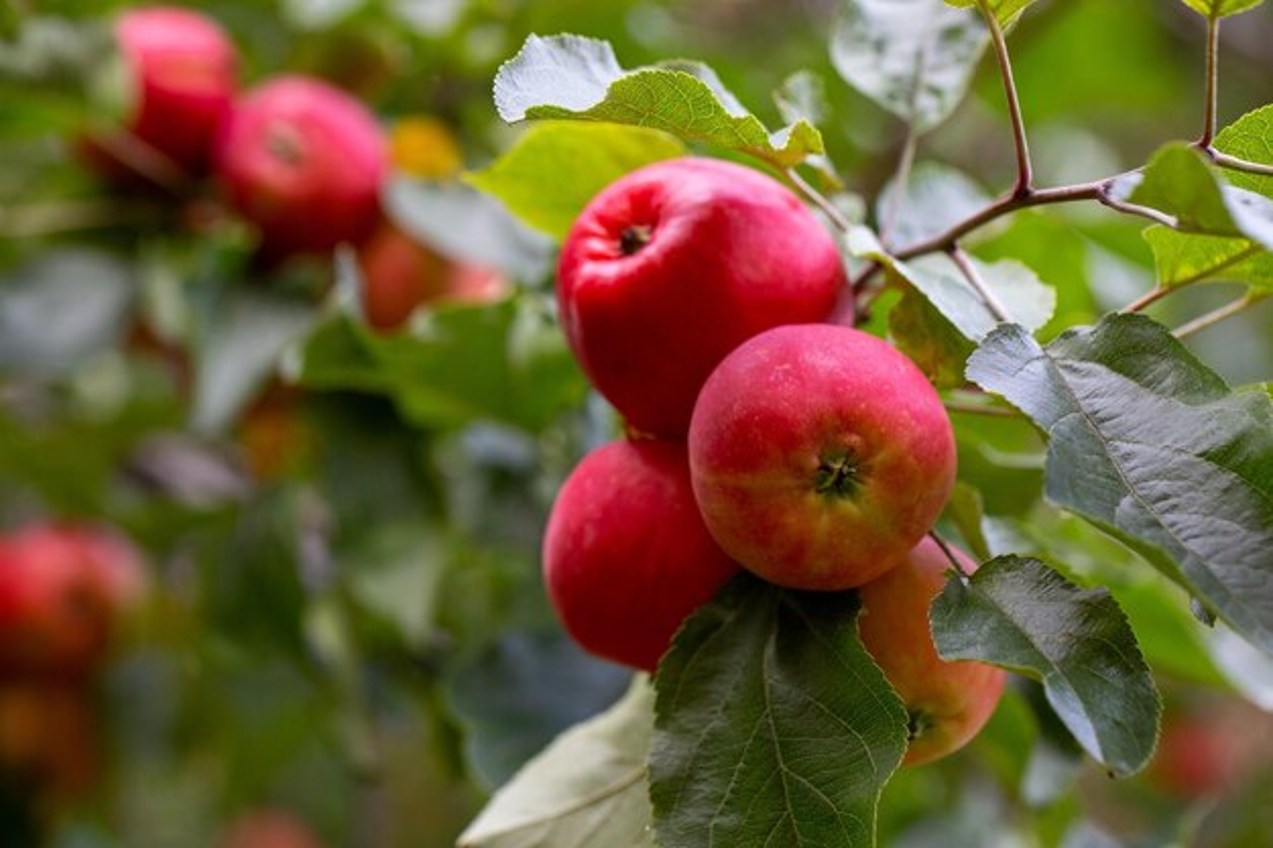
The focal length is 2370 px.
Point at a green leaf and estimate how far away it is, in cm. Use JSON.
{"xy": [637, 96], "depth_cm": 51.6}
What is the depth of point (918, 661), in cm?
53.1
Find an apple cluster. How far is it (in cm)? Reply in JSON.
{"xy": [747, 436], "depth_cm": 50.0}
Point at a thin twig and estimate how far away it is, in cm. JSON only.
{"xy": [1210, 82], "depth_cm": 51.8}
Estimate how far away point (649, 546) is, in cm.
53.6
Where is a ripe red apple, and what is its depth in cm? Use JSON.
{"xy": [686, 281], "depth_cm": 53.3}
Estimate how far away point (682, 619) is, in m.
0.54
